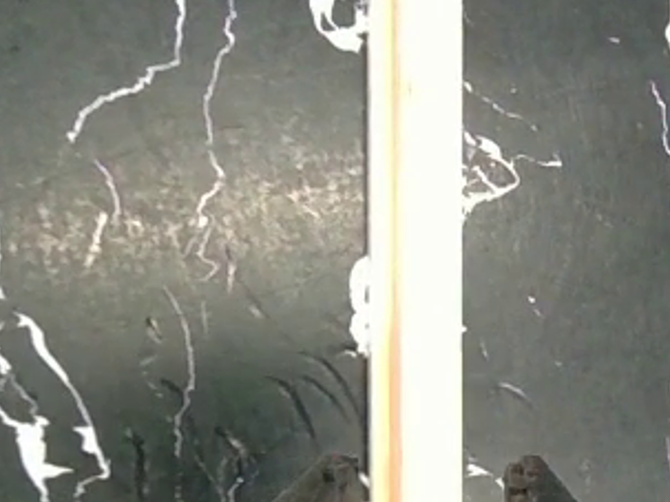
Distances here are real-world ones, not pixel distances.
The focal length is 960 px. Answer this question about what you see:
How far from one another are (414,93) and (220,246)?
0.064 meters

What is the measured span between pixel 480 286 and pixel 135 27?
0.107m

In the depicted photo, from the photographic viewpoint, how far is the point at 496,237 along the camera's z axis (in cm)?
25.7

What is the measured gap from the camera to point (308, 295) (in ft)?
0.820

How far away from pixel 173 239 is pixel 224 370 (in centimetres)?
3.5

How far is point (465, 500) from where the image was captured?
25.1 centimetres

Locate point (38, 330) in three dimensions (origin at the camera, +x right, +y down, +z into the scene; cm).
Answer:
(-7.0, 2.0, 24.2)

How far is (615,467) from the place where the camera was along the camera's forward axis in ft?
0.843

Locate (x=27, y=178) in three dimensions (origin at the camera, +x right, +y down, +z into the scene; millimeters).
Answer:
(-72, -16, 244)

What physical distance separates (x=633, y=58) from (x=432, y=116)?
61mm

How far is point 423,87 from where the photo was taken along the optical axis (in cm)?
25.6

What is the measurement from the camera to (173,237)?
0.810 feet

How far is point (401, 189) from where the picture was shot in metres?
0.254

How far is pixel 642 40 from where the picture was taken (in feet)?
0.872

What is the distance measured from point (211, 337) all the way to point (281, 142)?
0.052 meters

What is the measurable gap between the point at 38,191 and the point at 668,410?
0.574ft

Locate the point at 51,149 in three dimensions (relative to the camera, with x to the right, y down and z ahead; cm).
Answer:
(-6.6, -2.3, 24.5)

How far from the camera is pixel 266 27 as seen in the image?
253 millimetres
